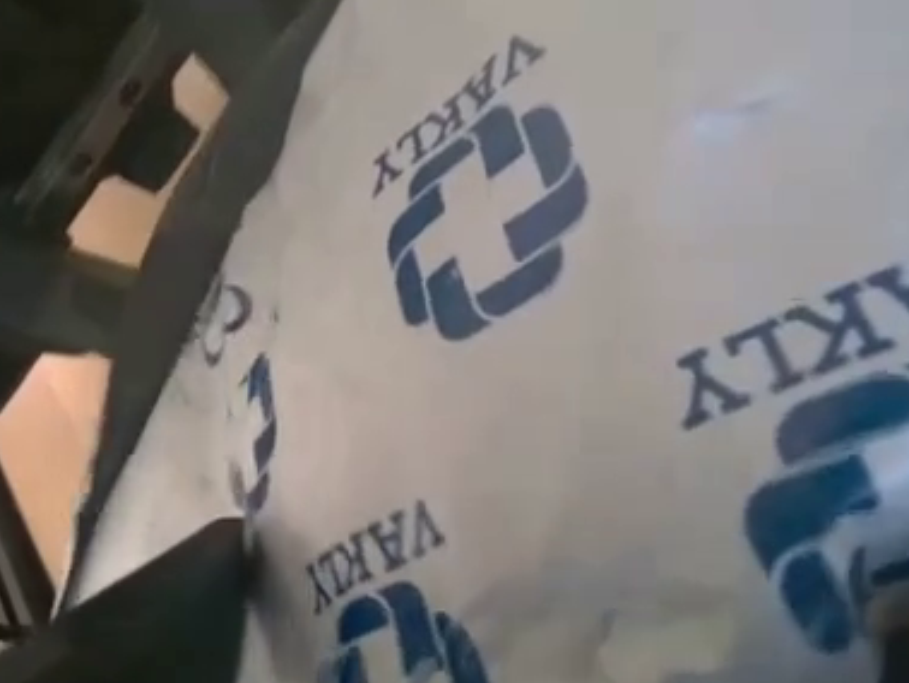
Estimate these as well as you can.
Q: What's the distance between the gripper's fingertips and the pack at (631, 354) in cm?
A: About 4.5 cm straight-line.
